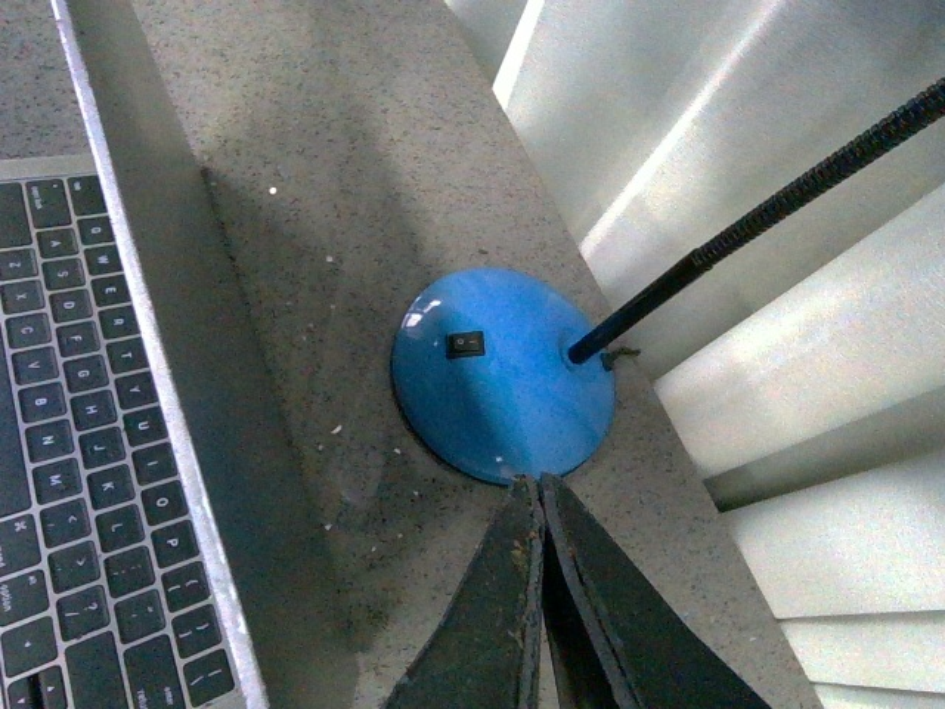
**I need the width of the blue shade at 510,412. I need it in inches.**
5.4 in.

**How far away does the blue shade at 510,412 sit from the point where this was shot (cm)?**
32.3 cm.

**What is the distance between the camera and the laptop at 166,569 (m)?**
0.252 m.

